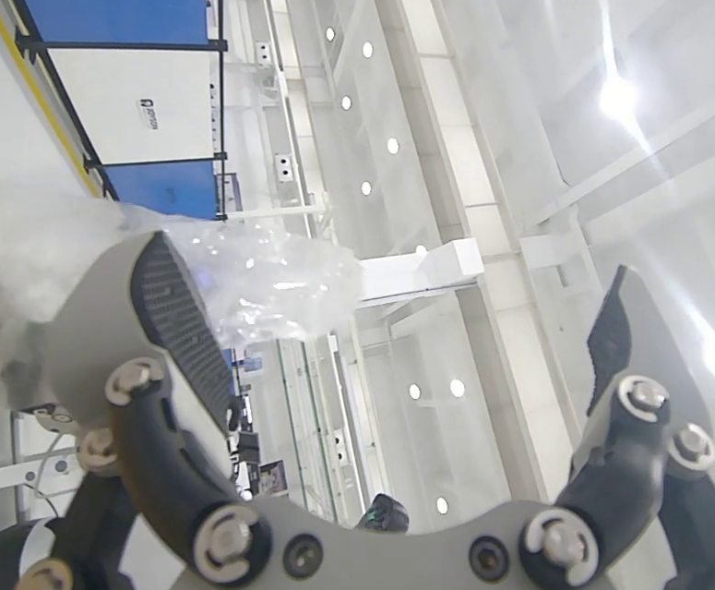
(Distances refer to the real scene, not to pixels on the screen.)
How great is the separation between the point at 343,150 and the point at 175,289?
24.388ft

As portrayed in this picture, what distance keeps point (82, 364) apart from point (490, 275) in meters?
5.62

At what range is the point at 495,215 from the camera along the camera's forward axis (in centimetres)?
552.3

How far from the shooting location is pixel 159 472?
0.08 metres

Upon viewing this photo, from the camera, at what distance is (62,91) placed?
2.82 metres

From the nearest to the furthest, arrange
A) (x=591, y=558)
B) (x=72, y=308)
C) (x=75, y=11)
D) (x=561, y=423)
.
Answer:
(x=591, y=558) → (x=72, y=308) → (x=75, y=11) → (x=561, y=423)

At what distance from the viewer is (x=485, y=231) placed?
550.6cm

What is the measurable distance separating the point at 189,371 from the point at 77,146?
4.08 meters

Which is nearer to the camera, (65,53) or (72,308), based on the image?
(72,308)

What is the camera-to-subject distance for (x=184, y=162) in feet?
12.29

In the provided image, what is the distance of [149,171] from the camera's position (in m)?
3.80

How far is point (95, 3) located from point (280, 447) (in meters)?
6.37

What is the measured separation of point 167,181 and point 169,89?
1.21 meters

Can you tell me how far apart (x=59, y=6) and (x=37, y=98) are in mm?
652

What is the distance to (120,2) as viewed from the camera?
7.367 ft

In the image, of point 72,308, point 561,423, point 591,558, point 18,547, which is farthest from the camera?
point 561,423

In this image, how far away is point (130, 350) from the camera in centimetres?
8.9

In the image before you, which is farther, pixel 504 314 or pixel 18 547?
pixel 504 314

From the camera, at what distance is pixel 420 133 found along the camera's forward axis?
6.04m

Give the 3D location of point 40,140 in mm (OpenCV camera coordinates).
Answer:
(-1944, -934, 2691)

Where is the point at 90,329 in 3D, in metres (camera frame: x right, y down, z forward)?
(-0.052, 0.007, 0.090)

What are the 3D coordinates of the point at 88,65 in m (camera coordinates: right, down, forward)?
(-1.661, -1.400, 2.635)
